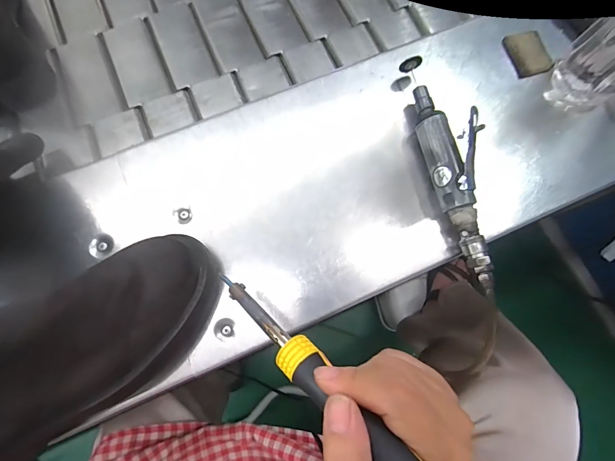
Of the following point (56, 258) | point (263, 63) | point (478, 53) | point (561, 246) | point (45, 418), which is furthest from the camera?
point (561, 246)

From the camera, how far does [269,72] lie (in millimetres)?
447

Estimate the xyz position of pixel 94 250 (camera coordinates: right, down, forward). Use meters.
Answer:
(-0.213, 0.020, 0.343)

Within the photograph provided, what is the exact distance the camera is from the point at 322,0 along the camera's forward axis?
48.0cm

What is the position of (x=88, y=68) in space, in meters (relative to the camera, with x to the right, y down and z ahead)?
(-0.286, -0.211, 0.446)

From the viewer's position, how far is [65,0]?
1.561ft

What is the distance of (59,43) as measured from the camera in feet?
1.501

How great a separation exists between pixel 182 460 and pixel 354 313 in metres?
0.693

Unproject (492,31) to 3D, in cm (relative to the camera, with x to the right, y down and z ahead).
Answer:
(22.3, -24.0, 41.2)

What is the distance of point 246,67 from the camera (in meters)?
0.448

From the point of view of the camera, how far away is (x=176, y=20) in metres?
0.467

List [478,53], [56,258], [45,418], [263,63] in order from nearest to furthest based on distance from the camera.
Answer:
[45,418]
[56,258]
[478,53]
[263,63]

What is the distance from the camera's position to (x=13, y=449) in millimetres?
254

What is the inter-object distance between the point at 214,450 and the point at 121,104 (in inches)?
18.24

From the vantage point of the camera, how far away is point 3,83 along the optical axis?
392mm

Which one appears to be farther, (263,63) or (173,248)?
(263,63)

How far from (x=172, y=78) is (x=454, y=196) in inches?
14.61

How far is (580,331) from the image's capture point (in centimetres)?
117.9

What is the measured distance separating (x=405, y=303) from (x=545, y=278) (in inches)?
28.12

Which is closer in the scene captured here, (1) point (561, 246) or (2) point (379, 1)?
(2) point (379, 1)

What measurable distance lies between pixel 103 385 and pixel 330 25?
1.594 feet

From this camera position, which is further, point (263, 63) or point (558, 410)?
point (263, 63)

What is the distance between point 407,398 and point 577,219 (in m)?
1.243
